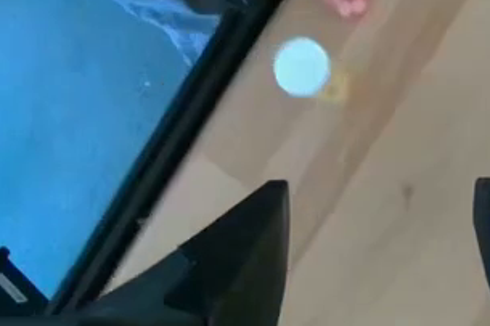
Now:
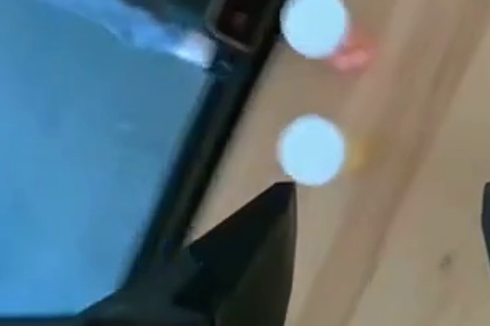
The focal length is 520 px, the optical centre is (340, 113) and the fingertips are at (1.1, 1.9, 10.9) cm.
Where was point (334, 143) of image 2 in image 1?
[322, 59]
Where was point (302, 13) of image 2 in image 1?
out of view
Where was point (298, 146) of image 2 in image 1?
[290, 59]
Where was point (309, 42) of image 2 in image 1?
out of view
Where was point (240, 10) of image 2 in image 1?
out of view
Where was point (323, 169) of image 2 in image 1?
[307, 82]
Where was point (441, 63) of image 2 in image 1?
[427, 20]
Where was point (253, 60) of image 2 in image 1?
out of view
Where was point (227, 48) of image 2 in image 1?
out of view
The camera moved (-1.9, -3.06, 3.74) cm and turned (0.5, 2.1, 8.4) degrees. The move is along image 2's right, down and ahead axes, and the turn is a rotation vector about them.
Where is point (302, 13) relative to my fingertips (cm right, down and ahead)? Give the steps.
Same point in image 1: out of view, so can't triangulate
Estimated depth ≈ 21.1 cm
Right of the camera = (x − centre x) × depth ÷ focal length = (302 − 340) × 21.1 ÷ 520 = -1.5 cm
Down from the camera = (y − centre y) × depth ÷ focal length = (13 − 113) × 21.1 ÷ 520 = -4.1 cm
From the fingertips = (right, down, depth) − fingertips = (-1.5, -4.1, 21.1) − (1.1, 1.9, 10.9) = (-2.6, -6.0, 10.2) cm
Would closing now pinch that exact spot? no
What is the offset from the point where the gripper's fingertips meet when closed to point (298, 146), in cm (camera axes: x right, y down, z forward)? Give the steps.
Same point in image 1: (290, 59)
Lens distortion: small
Without the rotation = (290, 59) rotated by (-0.5, -2.1, -8.4) degrees = (264, 73)
Shift in y = 73 − 146 = -73 px
Pixels from centre = 73 − 113 = -40 px
Depth = (focal length × move down − pixels from centre × move ahead) ÷ shift = (520 × (-3.06) − (-40) × 3.74) ÷ (-73) = (-1591.2 − (-149.6)) ÷ (-73) = -1441.6 ÷ (-73) = 19.7 cm
Right of the camera = (x − centre x) × depth ÷ focal length = (298 − 340) × 19.7 ÷ 520 = -1.6 cm
Down from the camera = (y − centre y) × depth ÷ focal length = (146 − 113) × 19.7 ÷ 520 = 1.3 cm
From the fingertips = (right, down, depth) − fingertips = (-1.6, 1.3, 19.7) − (1.1, 1.9, 10.9) = (-2.7, -0.6, 8.8) cm
Would closing now pinch that exact spot? no
